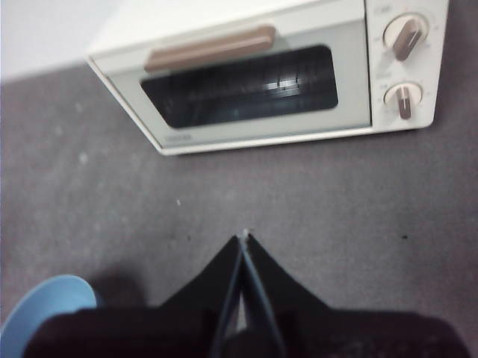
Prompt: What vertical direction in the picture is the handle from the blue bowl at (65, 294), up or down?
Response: up

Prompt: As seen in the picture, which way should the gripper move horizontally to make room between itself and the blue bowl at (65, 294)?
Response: right

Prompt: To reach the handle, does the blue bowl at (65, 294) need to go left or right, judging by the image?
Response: right

